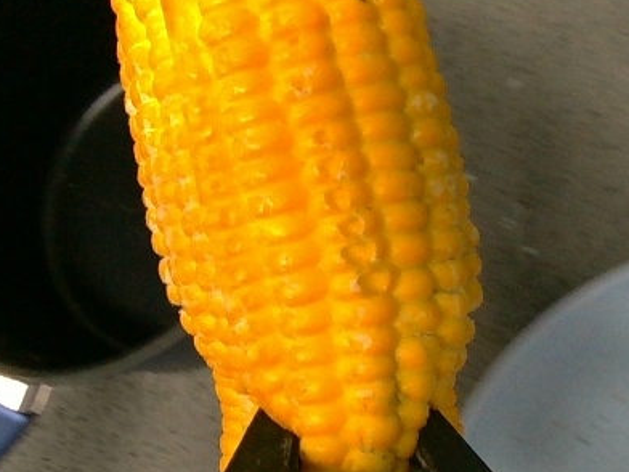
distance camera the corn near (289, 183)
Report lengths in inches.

3.2 inches

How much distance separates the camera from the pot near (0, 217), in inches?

11.2 inches

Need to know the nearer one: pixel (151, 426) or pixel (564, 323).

Pixel (564, 323)

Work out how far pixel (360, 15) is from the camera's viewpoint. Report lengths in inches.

3.3 inches

